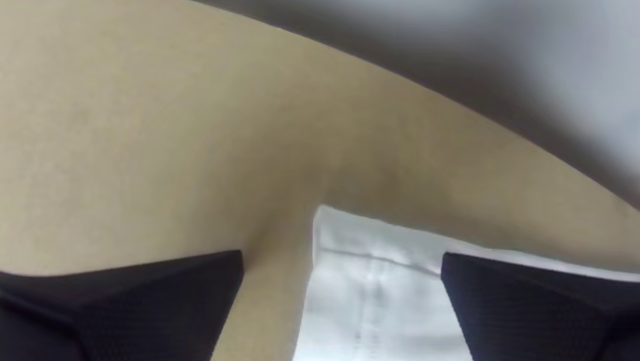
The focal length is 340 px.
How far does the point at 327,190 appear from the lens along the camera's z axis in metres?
0.14

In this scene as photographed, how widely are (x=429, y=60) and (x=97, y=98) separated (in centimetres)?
36.1

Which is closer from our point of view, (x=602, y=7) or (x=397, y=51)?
(x=602, y=7)

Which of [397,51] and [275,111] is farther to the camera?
[397,51]

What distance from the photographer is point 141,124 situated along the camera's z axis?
0.12 meters

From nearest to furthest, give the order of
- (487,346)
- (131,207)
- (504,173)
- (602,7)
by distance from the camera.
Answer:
(487,346), (131,207), (504,173), (602,7)

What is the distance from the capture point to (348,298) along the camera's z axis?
0.429 ft

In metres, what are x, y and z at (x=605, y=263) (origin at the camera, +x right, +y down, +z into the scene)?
(0.241, 0.073, 0.210)

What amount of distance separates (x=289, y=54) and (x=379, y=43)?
246 millimetres

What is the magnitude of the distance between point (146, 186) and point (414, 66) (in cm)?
36.0

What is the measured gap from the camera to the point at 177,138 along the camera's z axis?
0.13 metres

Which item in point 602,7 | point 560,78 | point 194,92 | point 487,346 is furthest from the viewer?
point 560,78

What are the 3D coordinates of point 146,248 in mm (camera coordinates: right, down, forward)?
(-62, 24, 111)

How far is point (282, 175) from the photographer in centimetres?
13.8

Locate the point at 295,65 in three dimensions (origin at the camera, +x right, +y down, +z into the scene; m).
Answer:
(-0.012, -0.055, 0.158)

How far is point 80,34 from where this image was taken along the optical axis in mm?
123

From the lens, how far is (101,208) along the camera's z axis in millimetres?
108

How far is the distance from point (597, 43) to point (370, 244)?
366 mm

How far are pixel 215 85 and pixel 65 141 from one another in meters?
0.07

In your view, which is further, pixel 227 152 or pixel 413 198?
pixel 413 198

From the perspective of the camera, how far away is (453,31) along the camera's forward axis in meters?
0.33

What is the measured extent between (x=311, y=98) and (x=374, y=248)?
0.07m

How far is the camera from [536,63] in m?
0.33
